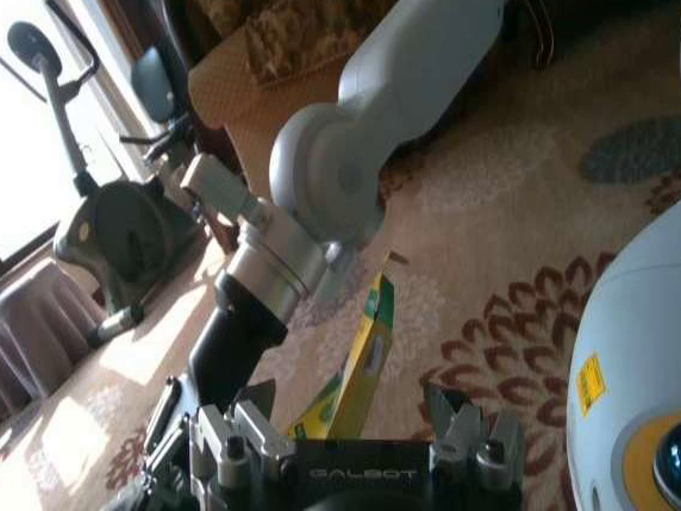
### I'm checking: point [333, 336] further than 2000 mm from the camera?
no

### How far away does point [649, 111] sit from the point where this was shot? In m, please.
1.012 m

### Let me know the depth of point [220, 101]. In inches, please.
64.5 in

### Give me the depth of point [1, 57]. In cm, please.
213.6 cm

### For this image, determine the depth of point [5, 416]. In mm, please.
1975 mm

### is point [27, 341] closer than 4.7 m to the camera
yes

